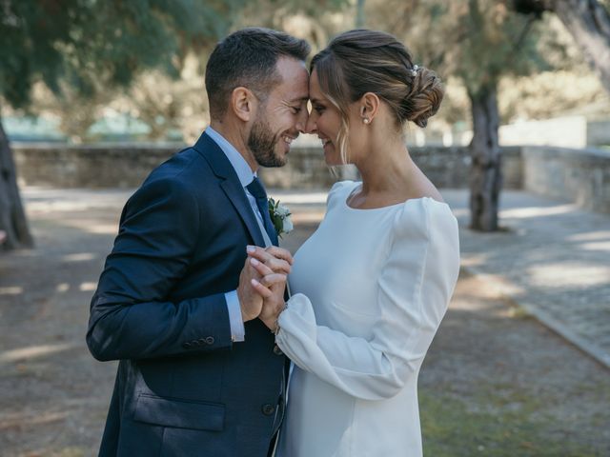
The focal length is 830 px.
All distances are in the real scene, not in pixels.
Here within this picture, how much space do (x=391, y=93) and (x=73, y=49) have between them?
9530mm

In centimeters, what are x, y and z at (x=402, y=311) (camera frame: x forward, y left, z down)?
(223, -26, 22)

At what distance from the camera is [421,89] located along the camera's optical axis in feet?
7.98

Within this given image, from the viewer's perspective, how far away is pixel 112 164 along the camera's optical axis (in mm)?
25609

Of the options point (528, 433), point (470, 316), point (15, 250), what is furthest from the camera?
point (15, 250)

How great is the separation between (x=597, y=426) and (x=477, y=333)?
104 inches

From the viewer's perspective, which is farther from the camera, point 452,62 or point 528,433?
point 452,62

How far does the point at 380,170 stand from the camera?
8.15 ft

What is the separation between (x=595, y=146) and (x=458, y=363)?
2269cm

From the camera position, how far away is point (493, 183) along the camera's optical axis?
15.1 metres

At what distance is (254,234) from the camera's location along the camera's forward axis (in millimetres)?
2342

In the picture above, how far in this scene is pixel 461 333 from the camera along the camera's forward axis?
322 inches

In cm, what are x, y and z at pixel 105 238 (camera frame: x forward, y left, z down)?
(1512, 363, 18)

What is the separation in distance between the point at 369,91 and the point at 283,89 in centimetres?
26

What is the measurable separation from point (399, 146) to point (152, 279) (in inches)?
33.5

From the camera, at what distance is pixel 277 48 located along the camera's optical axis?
2439mm

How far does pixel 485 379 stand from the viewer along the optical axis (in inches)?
262

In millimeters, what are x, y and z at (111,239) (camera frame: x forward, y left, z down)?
(14914, 3482, 197)

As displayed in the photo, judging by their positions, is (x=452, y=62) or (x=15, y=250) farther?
(x=15, y=250)

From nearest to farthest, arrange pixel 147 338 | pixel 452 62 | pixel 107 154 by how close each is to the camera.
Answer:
pixel 147 338 < pixel 452 62 < pixel 107 154

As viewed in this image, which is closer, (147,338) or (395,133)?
(147,338)

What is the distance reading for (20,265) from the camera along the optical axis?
12.4 m

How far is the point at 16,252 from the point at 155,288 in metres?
12.2
